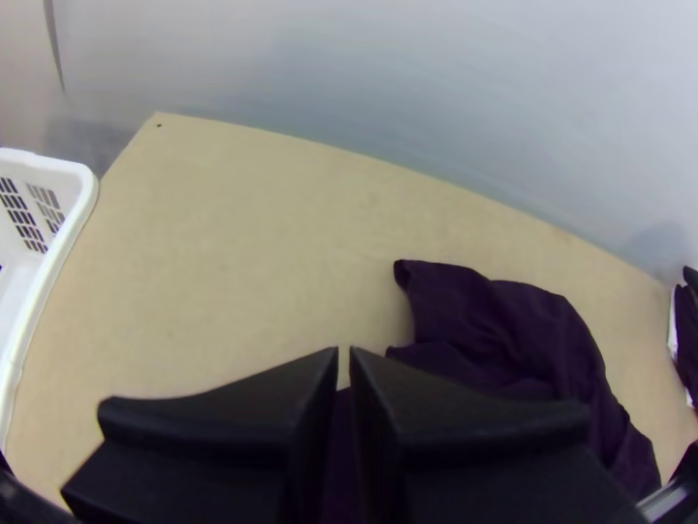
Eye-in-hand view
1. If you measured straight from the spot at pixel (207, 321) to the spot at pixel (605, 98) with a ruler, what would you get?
0.597 m
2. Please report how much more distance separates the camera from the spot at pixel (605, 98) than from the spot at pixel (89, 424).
0.169 m
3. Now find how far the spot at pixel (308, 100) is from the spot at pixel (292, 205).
0.236 m
